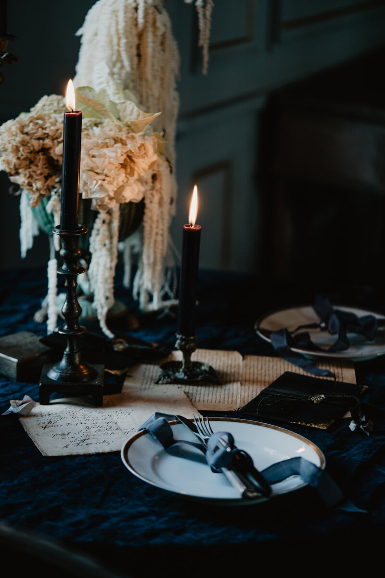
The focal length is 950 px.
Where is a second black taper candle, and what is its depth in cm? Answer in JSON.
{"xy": [70, 165], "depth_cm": 134.3}
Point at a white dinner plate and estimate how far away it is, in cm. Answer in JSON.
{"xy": [198, 471], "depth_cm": 125.1}
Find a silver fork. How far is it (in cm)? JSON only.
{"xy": [227, 473], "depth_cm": 121.8}
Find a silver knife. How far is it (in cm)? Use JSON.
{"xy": [228, 473], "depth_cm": 121.6}
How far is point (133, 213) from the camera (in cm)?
174.0
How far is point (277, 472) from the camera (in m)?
1.217
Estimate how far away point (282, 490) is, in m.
1.198
